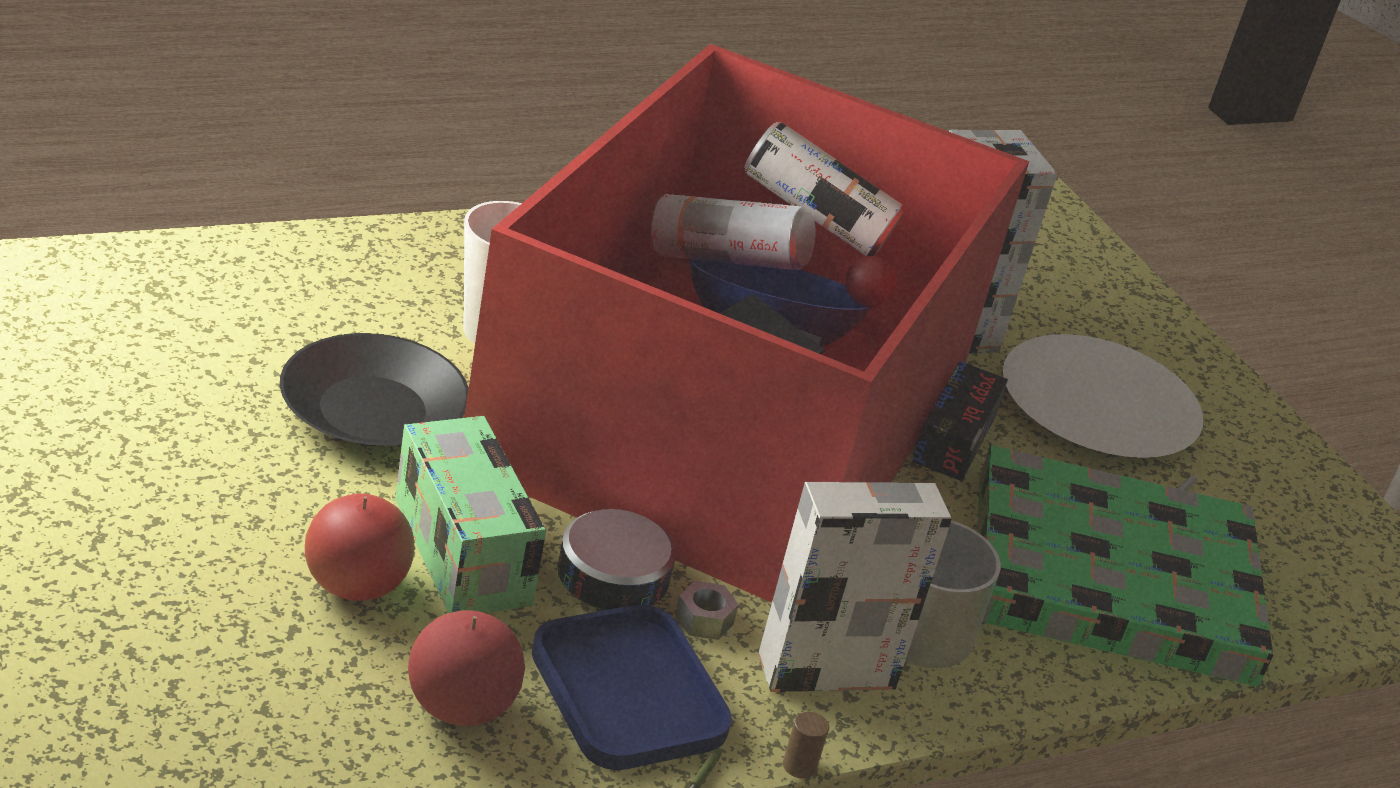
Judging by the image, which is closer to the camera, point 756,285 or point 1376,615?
point 1376,615

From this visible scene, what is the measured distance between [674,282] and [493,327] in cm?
37.9

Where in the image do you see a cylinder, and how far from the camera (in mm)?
(805, 745), 1379 mm

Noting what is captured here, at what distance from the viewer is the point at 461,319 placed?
176.9 centimetres

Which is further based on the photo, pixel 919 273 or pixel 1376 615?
pixel 919 273

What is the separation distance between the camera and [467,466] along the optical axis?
1488mm

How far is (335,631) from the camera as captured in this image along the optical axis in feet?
4.693

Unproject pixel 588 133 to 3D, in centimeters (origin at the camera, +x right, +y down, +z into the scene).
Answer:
(-19.2, -44.8, 350.8)

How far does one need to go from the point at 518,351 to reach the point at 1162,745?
1304mm

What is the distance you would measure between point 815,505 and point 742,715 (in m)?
0.170

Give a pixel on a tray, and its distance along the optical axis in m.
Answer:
[630,687], 1.435 m

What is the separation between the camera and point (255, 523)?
1507mm

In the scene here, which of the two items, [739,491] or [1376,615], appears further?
[1376,615]

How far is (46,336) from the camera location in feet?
5.389

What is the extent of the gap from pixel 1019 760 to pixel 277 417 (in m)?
0.632

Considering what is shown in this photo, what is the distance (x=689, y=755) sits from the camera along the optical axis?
1.395m

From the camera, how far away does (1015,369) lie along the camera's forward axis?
1.841 m

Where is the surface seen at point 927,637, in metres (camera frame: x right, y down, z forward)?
(0.167, 0.179, 1.497)

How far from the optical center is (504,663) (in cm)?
134.8
